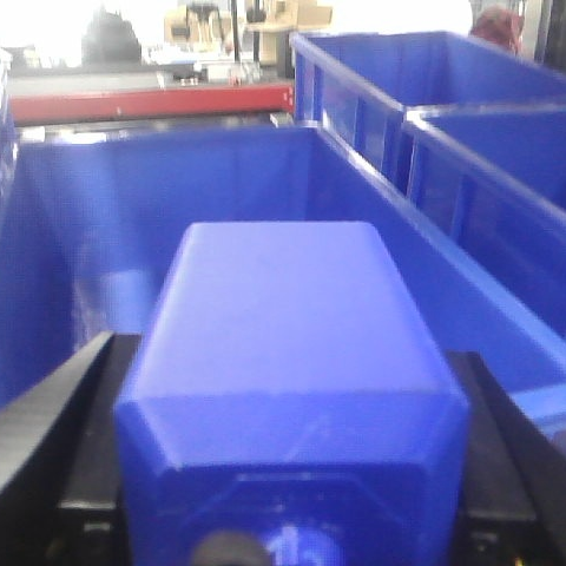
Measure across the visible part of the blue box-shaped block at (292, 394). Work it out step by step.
Actual size ≈ 4.3 cm
Opposite edges: (120, 394), (461, 394)
Apparent size = 461 − 120 = 341 px
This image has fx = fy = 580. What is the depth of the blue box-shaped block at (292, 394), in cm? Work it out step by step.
Depth = focal length × actual size / apparent size = 580 × 4.3 / 341 = 7.3 cm
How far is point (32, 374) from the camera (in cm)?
48.8
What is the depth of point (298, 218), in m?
0.737
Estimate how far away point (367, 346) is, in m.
0.083
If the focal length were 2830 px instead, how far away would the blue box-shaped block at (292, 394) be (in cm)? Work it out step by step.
Depth = focal length × actual size / apparent size = 2830 × 4.3 / 341 = 35.7 cm
